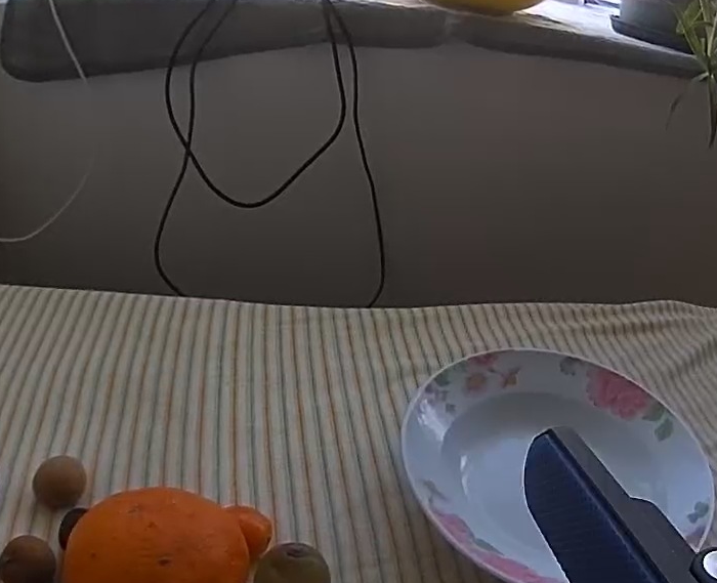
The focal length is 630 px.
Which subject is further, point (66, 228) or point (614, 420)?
point (66, 228)

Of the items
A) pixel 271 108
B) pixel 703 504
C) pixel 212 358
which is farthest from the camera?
pixel 271 108

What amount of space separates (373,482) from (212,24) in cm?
40.5

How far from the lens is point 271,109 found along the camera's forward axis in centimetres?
55.4

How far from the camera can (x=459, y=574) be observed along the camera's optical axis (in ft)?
0.903

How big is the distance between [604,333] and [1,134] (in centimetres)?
57.1

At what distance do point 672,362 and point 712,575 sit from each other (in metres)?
0.414

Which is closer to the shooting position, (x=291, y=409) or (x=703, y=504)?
(x=703, y=504)

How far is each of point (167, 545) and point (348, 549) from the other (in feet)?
0.334

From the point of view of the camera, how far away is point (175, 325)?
1.331ft

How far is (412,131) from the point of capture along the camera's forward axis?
0.588 metres

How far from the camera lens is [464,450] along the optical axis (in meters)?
0.331

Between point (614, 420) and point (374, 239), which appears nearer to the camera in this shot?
point (614, 420)

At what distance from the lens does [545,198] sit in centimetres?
64.5

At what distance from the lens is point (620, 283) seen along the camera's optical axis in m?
0.718

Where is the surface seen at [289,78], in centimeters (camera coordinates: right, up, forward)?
(-5.9, 19.1, 54.1)

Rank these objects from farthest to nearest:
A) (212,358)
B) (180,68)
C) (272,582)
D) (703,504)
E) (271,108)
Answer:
(271,108), (180,68), (212,358), (703,504), (272,582)

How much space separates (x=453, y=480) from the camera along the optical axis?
12.13 inches

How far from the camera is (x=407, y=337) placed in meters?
0.432

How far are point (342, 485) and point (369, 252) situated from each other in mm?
362

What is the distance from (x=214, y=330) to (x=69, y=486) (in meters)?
0.158

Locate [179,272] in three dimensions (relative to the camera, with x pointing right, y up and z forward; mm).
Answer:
(-182, 19, 625)

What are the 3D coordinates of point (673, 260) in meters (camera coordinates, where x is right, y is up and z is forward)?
(0.394, 0.032, 0.714)
